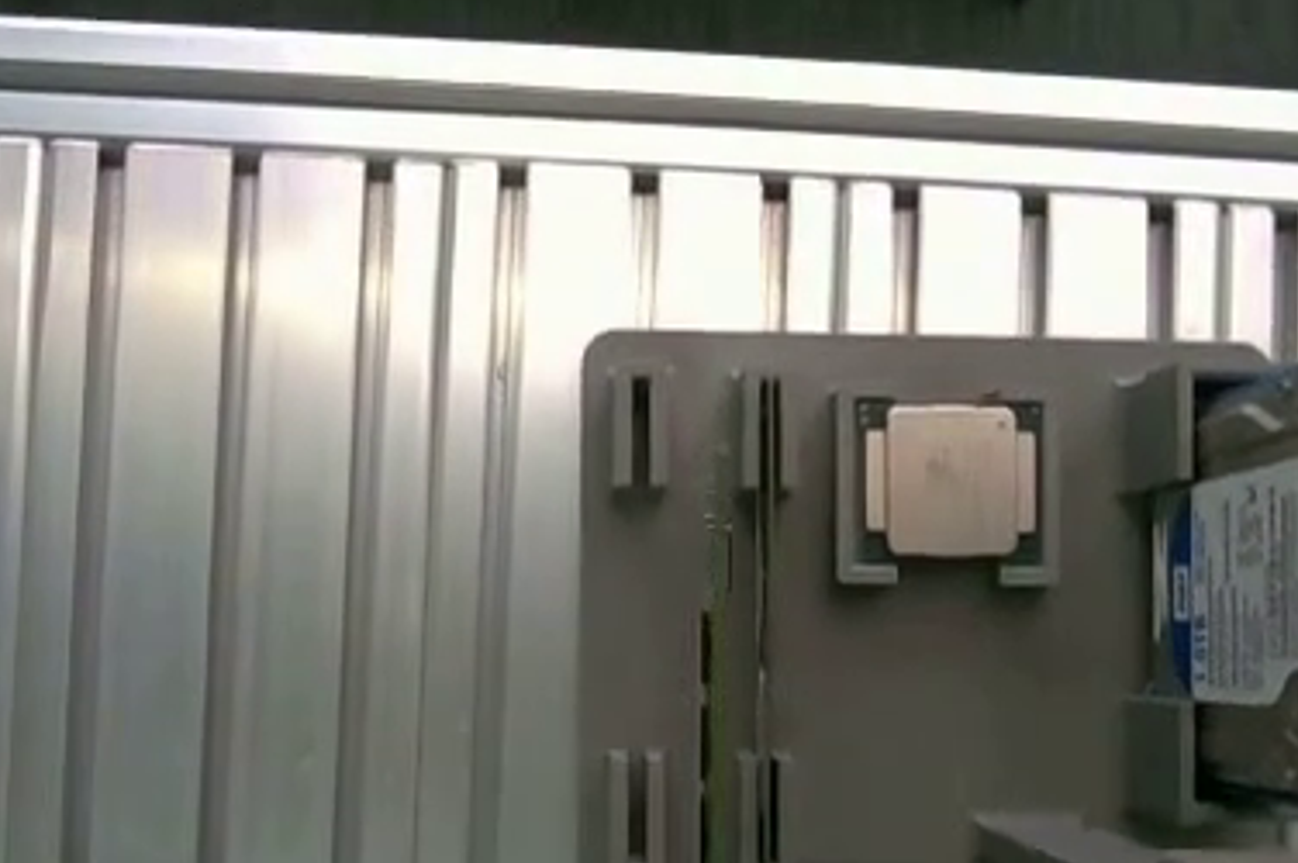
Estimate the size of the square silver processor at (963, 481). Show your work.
True span: about 5.0 cm
Edge pixels: (864, 481), (1037, 481)
Span in pixels = 1037 - 864 = 173 px
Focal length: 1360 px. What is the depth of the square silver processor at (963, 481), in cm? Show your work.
Depth = focal length * true span / span in pixels = 1360 * 5.0 / 173 = 39.3 cm
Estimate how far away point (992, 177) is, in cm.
41.5
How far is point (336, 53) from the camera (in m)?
0.407
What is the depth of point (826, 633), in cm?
39.6
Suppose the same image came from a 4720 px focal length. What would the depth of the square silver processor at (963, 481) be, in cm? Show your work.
Depth = focal length * true span / span in pixels = 4720 * 5.0 / 173 = 136.4 cm
